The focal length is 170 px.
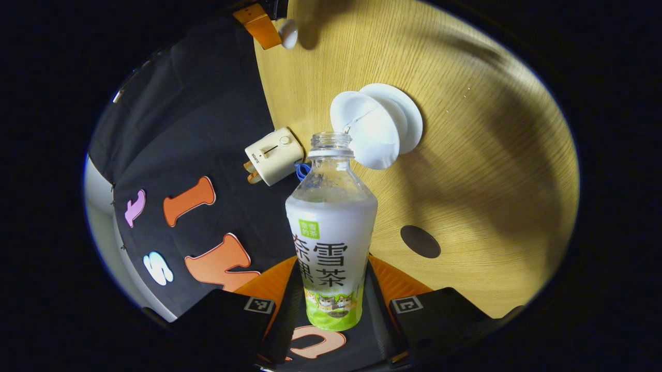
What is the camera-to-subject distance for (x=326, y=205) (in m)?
0.088

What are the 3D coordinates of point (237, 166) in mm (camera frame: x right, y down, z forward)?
(-429, -118, 661)

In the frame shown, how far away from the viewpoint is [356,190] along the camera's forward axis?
0.327ft

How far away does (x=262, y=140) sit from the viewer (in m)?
0.493

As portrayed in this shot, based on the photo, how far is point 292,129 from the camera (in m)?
0.517

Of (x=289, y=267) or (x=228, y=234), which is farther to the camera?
(x=228, y=234)

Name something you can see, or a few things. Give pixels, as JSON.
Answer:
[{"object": "water bottle", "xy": [331, 232]}, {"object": "white saucer", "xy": [408, 116]}, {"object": "dark round coaster", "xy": [420, 241]}, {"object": "white teacup", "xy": [370, 134]}]

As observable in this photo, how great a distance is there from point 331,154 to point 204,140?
3.067 ft

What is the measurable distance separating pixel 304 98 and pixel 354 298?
0.424 m

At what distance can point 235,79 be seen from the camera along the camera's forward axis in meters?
0.618

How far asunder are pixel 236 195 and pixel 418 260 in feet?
2.331

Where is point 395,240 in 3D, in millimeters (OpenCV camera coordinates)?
(175, 158, 410)

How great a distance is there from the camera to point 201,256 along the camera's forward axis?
1.576 feet

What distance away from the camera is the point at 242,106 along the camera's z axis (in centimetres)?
71.7

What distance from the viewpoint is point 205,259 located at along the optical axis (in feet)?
1.566

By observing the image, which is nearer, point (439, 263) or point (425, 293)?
point (425, 293)

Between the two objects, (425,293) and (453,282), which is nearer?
(425,293)

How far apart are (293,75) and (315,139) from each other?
0.345 meters
